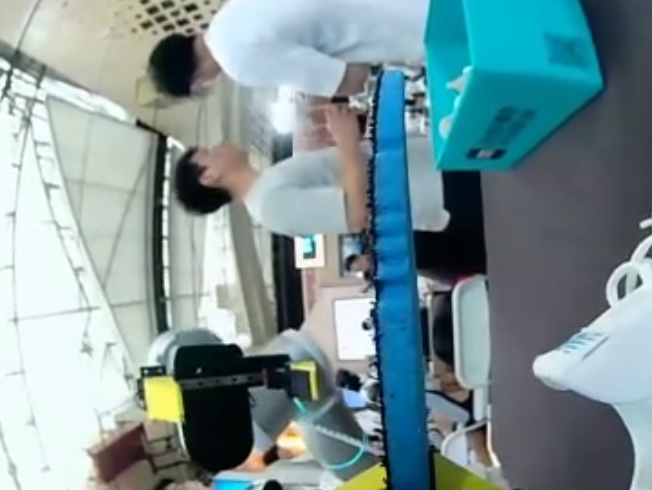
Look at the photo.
* **larger camera distance the spot at pixel (318, 304) or the spot at pixel (121, 272):** The spot at pixel (318, 304).
* **the spot at pixel (109, 340) distance to camera:** 5.11 m.
* **distance camera to the spot at pixel (553, 225):** 0.45 m.
* **depth at the spot at pixel (436, 237):** 1.62 m.
